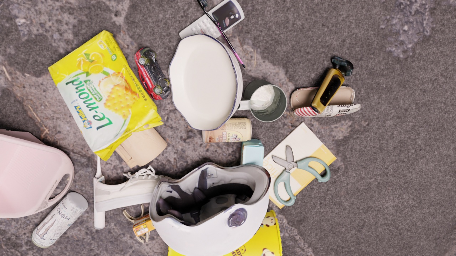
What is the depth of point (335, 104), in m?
0.748
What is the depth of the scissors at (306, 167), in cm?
85.7
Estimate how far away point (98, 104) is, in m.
0.655
